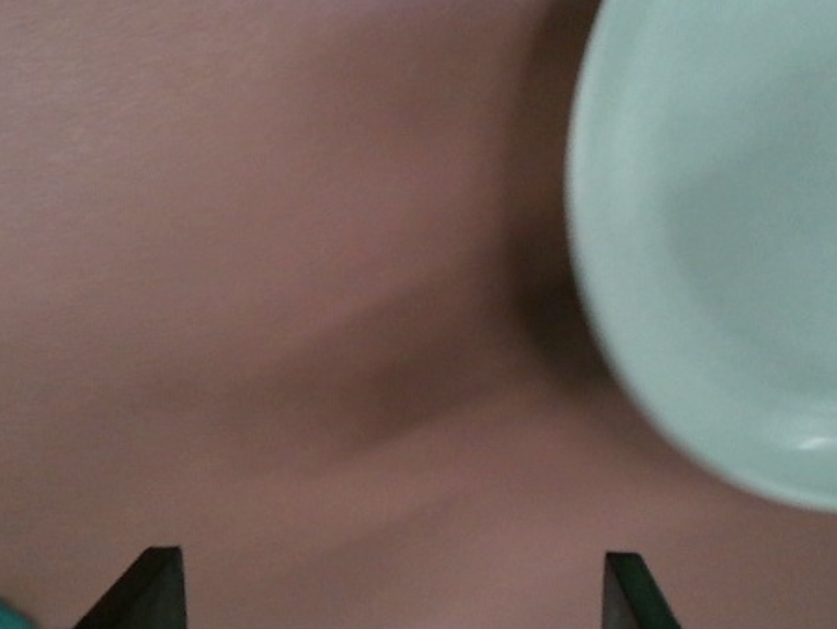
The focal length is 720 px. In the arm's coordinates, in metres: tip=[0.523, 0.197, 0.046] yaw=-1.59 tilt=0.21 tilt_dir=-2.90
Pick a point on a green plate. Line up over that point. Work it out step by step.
Green plate: pixel (817, 25)
Spot straight below the gripper: (398, 450)
Error right in the image ≈ 0.107 m
Error up in the image ≈ 0.117 m
Image right, in the arm's axes = (cos(yaw), sin(yaw)) = (cos(-1.59), sin(-1.59)) = (-0.019, -1.000)
Image up, in the arm's axes = (-sin(yaw), cos(yaw)) = (1.000, -0.019)
Move = error right * image right + error up * image up = 0.107 * (-0.019, -1.000) + 0.117 * (1.000, -0.019) = (0.115, -0.109) m
Target = tip + move = (0.523, 0.197) + (0.115, -0.109) = (0.638, 0.088) m
Length of the move = sqrt(0.115^2 + (-0.109)^2) = 0.158 m
Lined up to begin with (within 0.02 m)? 0.158 >= 0.02, so no
